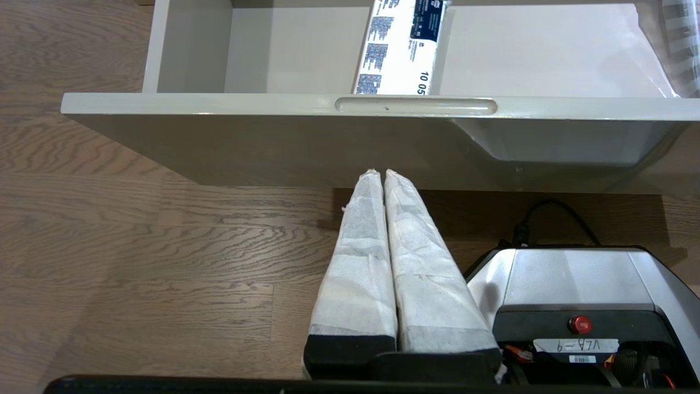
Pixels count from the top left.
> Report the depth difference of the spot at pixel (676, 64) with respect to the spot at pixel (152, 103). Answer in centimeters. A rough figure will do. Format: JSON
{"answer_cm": 20}
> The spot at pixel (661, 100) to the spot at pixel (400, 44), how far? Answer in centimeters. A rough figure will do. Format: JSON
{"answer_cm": 30}
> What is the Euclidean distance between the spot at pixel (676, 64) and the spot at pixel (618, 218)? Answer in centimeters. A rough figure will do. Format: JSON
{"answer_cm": 46}
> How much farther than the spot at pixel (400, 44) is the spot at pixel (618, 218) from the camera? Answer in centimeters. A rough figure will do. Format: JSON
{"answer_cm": 36}
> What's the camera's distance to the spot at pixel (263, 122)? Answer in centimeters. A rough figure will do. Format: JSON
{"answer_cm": 29}
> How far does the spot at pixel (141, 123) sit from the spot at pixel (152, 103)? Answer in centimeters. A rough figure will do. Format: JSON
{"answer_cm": 3}
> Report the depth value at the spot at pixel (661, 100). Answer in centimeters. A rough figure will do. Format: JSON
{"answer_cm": 26}
